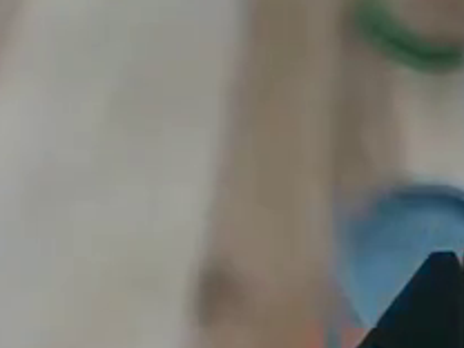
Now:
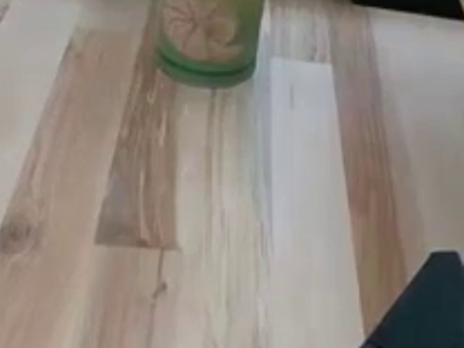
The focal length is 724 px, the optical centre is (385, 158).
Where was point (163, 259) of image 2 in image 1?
hidden
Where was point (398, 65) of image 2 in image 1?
out of view
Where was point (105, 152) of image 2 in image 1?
[314, 160]
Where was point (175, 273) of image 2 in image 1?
out of view
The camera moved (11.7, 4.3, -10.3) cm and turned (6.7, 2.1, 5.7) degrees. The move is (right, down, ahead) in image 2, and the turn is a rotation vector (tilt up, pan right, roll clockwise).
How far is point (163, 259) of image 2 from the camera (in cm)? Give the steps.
In image 1: hidden, so can't triangulate
Depth by eye ≈ 35.5 cm
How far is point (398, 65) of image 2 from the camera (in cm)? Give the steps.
In image 1: out of view, so can't triangulate
Depth by eye ≈ 54.1 cm
